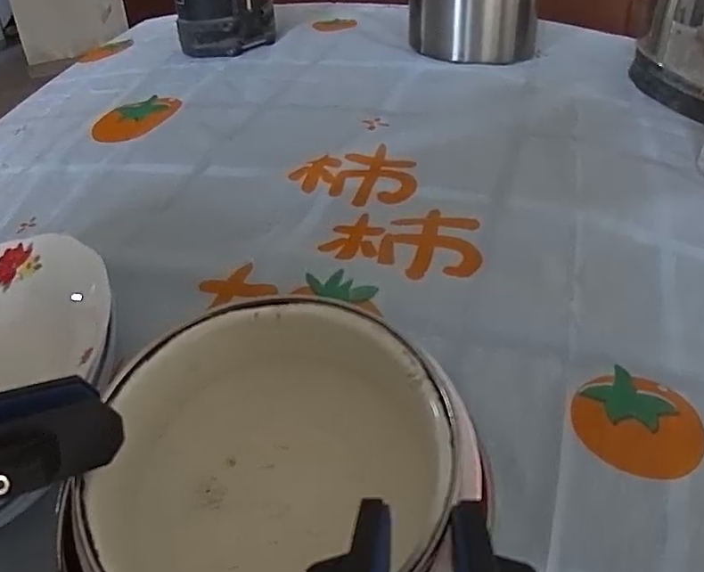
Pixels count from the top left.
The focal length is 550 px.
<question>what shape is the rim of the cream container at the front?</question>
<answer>round</answer>
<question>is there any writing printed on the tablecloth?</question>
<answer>yes, there is</answer>
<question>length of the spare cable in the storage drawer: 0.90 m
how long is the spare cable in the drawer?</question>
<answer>0.90 m</answer>
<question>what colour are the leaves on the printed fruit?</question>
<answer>green</answer>
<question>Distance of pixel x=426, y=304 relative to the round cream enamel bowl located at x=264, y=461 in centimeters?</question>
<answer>About 13.3 cm.</answer>
